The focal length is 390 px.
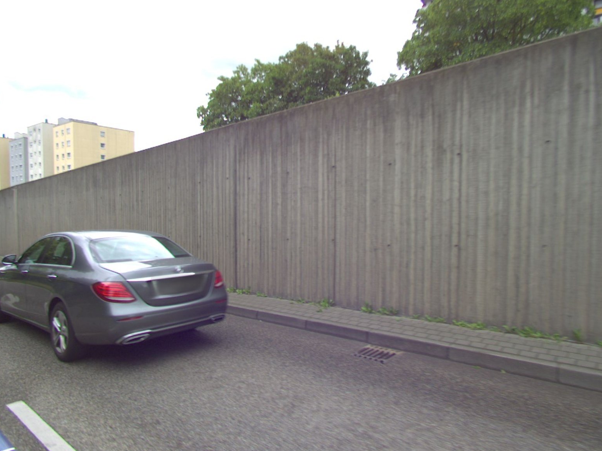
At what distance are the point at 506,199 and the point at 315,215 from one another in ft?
9.09

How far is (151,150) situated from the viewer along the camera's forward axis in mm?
9503

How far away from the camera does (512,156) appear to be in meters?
4.68

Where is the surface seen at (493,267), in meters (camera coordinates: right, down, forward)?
(2.33, 0.49, 4.81)

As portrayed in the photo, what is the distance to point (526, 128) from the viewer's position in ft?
15.1

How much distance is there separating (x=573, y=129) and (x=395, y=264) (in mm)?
2545

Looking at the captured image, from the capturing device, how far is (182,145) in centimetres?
867

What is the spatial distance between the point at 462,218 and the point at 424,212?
1.58 ft

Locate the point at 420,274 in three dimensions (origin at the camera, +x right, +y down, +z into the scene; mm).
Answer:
(1621, 653, 5385)

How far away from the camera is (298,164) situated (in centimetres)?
659

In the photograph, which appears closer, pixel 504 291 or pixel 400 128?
pixel 504 291

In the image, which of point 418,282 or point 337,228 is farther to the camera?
point 337,228

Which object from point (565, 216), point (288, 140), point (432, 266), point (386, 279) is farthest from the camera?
point (288, 140)

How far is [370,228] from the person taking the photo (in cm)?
582

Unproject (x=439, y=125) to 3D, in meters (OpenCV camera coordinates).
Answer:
(1.81, -1.28, 5.17)

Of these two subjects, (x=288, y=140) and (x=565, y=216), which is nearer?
(x=565, y=216)

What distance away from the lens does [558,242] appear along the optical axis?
14.6ft

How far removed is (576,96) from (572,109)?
0.45ft

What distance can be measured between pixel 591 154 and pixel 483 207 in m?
1.16

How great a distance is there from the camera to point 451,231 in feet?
16.9

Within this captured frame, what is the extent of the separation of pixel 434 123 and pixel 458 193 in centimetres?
96

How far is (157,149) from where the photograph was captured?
936 cm

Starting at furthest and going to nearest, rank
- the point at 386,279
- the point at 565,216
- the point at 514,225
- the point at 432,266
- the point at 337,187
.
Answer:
1. the point at 337,187
2. the point at 386,279
3. the point at 432,266
4. the point at 514,225
5. the point at 565,216
